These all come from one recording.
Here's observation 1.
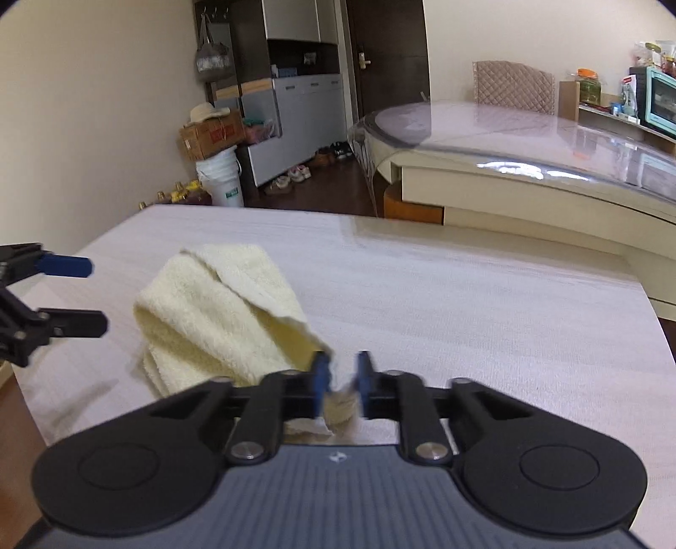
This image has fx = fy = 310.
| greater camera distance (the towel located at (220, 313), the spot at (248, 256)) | The spot at (248, 256). |
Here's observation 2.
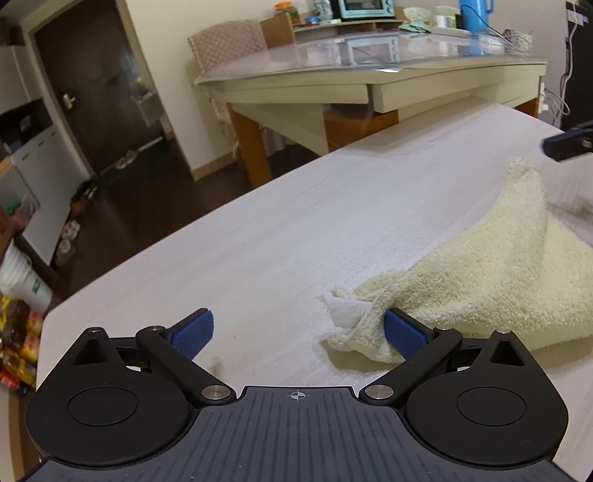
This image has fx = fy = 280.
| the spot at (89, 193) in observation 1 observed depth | 1336 millimetres. |
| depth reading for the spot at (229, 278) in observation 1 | 203 millimetres. |
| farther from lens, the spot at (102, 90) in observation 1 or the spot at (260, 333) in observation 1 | The spot at (102, 90) in observation 1. |
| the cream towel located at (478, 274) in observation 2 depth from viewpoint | 144 millimetres. |
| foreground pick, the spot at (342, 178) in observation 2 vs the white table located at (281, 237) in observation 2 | The white table located at (281, 237) in observation 2. |
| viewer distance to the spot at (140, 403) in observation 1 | 178 millimetres. |
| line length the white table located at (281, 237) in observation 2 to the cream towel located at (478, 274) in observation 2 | 156 millimetres. |
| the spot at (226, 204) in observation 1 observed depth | 2030 millimetres. |
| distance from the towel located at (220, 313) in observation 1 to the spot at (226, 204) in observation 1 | 2061 millimetres. |
